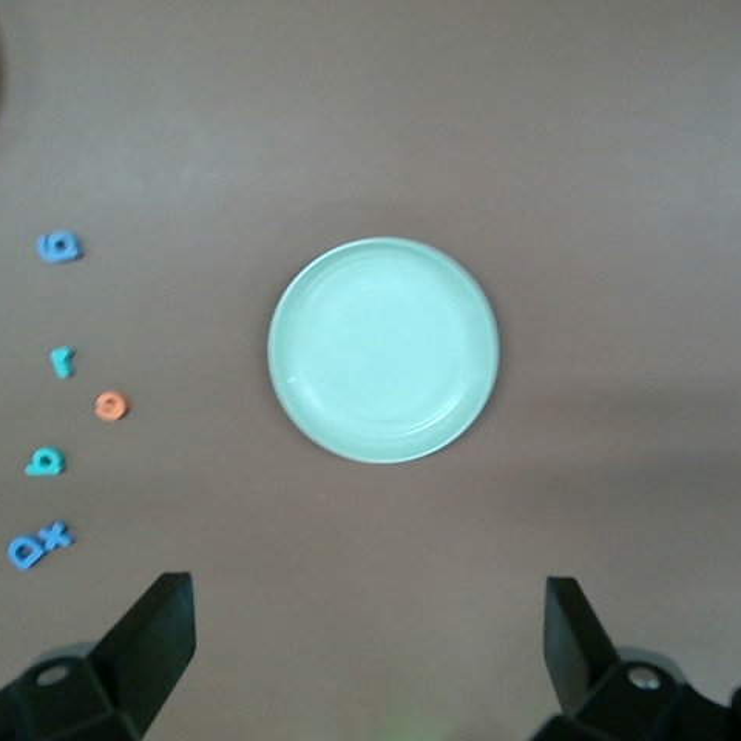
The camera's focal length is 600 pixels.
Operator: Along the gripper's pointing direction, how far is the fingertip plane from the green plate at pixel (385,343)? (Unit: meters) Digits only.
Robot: 0.39
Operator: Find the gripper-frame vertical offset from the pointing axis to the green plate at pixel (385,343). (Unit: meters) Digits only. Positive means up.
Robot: 0.04
